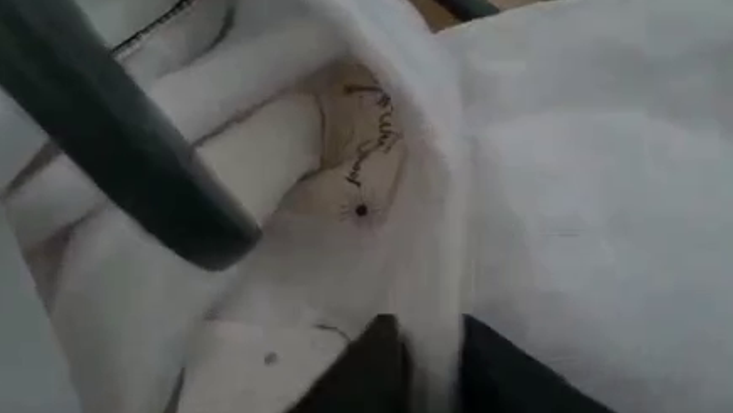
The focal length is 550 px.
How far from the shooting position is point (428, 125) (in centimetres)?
12.6

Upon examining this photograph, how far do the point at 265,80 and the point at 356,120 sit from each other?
27mm

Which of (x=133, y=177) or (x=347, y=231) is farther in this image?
(x=347, y=231)

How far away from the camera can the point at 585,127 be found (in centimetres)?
13.8

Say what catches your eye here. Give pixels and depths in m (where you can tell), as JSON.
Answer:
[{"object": "dark grey hanger", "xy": [78, 96]}, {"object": "collar label", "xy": [363, 164], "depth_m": 0.149}]

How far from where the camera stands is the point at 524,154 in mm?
134

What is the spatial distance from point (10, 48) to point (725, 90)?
147 mm

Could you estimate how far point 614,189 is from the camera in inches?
5.05

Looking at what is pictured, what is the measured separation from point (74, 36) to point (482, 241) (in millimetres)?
90

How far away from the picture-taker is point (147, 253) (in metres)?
0.143

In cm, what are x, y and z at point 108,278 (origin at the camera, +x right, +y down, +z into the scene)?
(-6.6, 1.9, 14.0)

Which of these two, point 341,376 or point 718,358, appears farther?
point 718,358

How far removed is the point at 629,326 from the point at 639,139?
48 mm

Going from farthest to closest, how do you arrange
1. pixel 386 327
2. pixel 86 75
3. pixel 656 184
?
pixel 656 184 > pixel 386 327 > pixel 86 75

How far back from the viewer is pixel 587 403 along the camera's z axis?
67 mm

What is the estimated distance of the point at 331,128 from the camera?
0.155 m

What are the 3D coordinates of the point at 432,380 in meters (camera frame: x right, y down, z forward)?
(0.012, 0.031, 0.096)

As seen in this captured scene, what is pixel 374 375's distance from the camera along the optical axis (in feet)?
0.246
